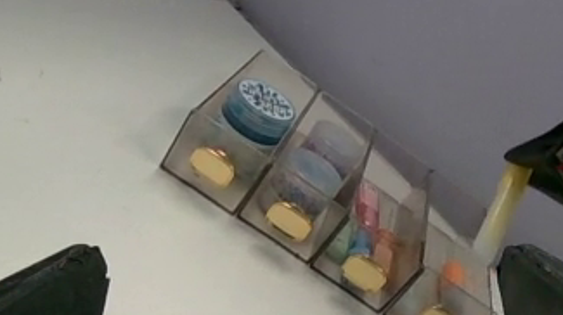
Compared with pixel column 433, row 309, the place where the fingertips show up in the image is higher.
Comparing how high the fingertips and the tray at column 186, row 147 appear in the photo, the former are lower.
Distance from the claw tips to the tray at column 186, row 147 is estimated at 440 millimeters.
